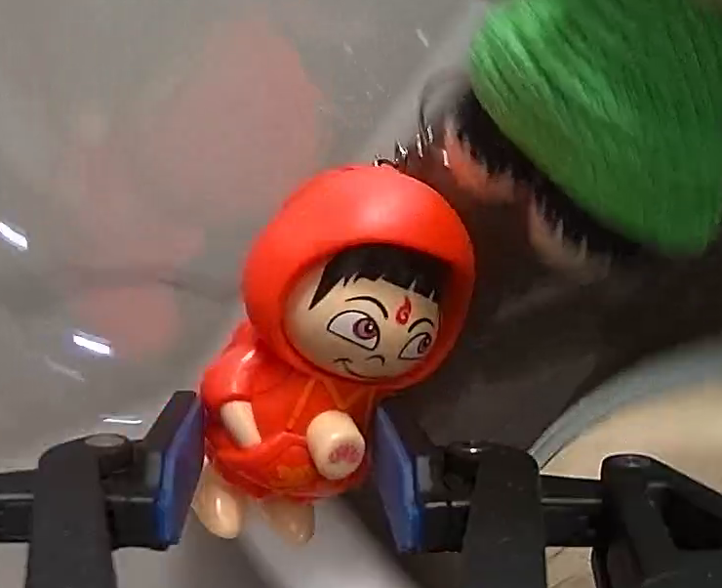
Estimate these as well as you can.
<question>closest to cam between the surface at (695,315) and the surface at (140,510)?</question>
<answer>the surface at (140,510)</answer>
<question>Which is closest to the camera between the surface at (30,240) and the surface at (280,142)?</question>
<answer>the surface at (280,142)</answer>
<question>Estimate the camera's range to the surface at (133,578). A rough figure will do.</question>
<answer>34 cm</answer>
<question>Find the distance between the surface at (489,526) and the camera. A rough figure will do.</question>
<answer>8 cm</answer>
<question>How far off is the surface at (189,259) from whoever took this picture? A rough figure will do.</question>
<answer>27 cm</answer>
